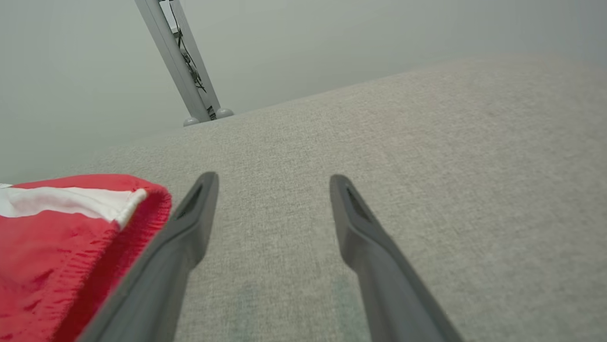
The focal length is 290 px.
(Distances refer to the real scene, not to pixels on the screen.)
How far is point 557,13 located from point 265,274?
2.583 feet

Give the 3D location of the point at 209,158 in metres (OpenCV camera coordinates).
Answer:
(-0.085, -0.011, 0.249)

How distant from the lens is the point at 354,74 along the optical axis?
2.058 feet

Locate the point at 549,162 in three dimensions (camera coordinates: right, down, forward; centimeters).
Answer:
(14.6, -0.5, 17.8)

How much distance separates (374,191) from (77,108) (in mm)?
677

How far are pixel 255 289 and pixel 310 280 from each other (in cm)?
2.8

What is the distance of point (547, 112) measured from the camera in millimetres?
215

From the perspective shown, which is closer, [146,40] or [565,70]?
[565,70]

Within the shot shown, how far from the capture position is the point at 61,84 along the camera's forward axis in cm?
53.3

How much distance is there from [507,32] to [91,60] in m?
0.85

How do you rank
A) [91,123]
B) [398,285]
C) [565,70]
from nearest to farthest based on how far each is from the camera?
[398,285] < [565,70] < [91,123]

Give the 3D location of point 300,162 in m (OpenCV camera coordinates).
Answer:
(-0.002, -0.006, 0.217)

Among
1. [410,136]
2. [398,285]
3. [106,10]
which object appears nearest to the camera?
[398,285]

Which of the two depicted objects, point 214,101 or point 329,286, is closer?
point 329,286

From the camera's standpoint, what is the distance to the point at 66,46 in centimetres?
49.5

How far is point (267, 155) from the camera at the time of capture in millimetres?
234

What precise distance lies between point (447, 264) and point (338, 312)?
5.6 cm

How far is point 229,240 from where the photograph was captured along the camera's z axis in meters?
0.17

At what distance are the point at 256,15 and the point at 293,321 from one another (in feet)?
1.80

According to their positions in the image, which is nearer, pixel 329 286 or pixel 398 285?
pixel 398 285

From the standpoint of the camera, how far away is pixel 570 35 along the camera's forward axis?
0.63 meters

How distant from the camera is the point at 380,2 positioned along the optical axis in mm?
548

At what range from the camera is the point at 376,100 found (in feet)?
0.92
